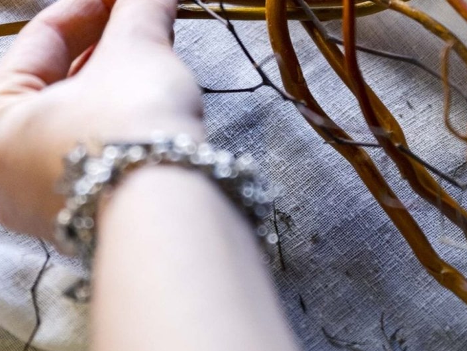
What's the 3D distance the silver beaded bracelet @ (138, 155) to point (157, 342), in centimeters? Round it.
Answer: 7
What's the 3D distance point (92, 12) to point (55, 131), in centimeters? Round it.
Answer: 8
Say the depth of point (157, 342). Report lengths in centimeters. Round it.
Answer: 38
